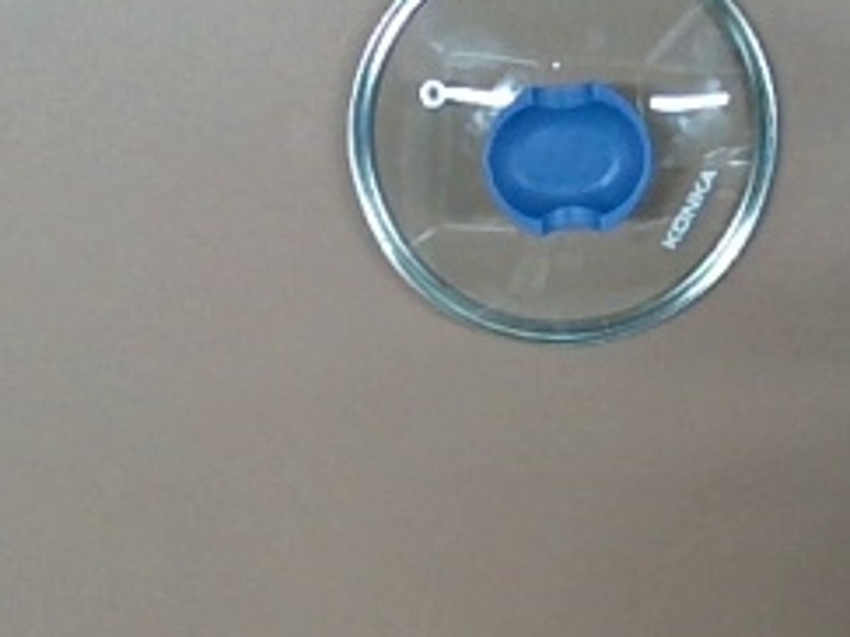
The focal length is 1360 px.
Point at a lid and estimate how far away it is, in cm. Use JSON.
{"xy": [564, 134], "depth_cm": 49.8}
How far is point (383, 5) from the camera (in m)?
0.544
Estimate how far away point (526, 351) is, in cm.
58.1
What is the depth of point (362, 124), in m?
0.552
